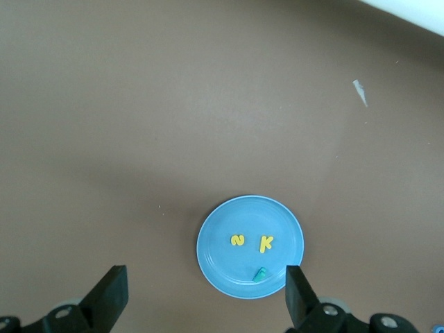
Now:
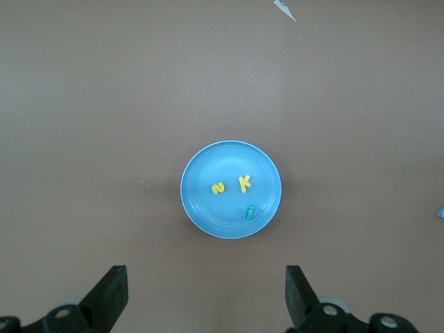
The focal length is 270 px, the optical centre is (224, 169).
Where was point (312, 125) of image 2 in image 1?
[348, 208]
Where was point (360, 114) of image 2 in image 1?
[393, 213]
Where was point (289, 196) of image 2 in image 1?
[302, 269]
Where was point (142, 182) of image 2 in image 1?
[160, 207]
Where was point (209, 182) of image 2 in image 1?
[230, 231]
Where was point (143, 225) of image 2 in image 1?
[143, 252]
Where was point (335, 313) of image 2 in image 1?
on the gripper
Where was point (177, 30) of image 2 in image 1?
[253, 70]
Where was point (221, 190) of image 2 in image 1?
[240, 243]
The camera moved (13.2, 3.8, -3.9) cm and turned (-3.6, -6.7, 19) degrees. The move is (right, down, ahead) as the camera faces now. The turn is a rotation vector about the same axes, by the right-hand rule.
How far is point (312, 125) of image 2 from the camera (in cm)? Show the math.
Same point in image 1: (348, 208)
Lens distortion: small
Corrected for the turn = (348, 208) rotated by (3.6, 6.7, -19) degrees = (391, 143)
Disparity in x = 391 − 312 = 79 px
Pixels from centre = 391 − 224 = 167 px
Depth = (focal length × move right − pixels from centre × move ahead) / disparity = (270 × 13.2 − 167 × (-3.9)) / 79 = (3564 − (-651.3)) / 79 = 4215.3 / 79 = 53.4 cm
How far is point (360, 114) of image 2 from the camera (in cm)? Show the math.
Same point in image 1: (393, 213)
Lens distortion: small
Corrected for the turn = (393, 213) rotated by (3.6, 6.7, -19) degrees = (443, 131)
Disparity in x = 443 − 360 = 83 px
Pixels from centre = 443 − 224 = 219 px
Depth = (focal length × move right − pixels from centre × move ahead) / disparity = (270 × 13.2 − 219 × (-3.9)) / 83 = (3564 − (-854.1)) / 83 = 4418.1 / 83 = 53.2 cm
